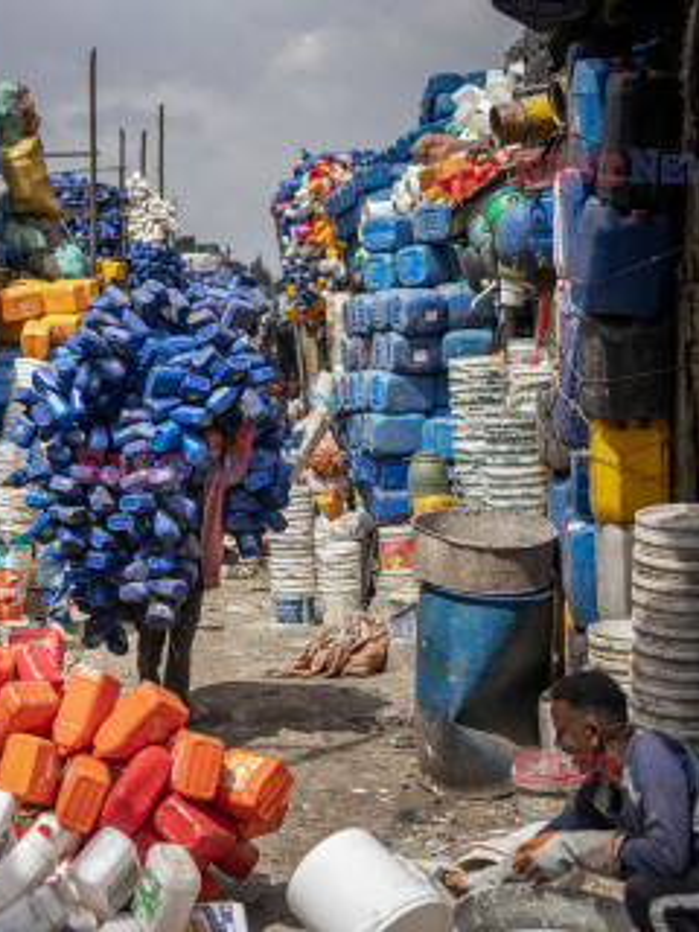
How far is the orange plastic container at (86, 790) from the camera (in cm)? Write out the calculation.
Edge pixels: (94, 757), (67, 830)
Real size ≈ 28.6 cm
Size in pixels = sqrt((94 - 67)^2 + (830 - 757)^2) = 78 px
Focal length ≈ 1230 px
Depth = focal length * real size / size in pixels = 1230 * 28.6 / 78 = 451.0 cm
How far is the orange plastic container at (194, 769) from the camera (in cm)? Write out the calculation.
Edge pixels: (197, 731), (197, 801)
Real size ≈ 26.5 cm
Size in pixels = 801 - 731 = 70 px
Depth = focal length * real size / size in pixels = 1230 * 26.5 / 70 = 465.6 cm
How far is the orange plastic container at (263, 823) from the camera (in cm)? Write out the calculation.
Edge pixels: (240, 834), (288, 811)
Real size ≈ 21.0 cm
Size in pixels = sqrt((288 - 240)^2 + (834 - 811)^2) = 53 px
Depth = focal length * real size / size in pixels = 1230 * 21.0 / 53 = 487.4 cm
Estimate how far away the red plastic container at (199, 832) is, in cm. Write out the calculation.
Edge pixels: (158, 805), (227, 854)
Real size ≈ 31.9 cm
Size in pixels = sqrt((227 - 158)^2 + (854 - 805)^2) = 85 px
Depth = focal length * real size / size in pixels = 1230 * 31.9 / 85 = 461.6 cm
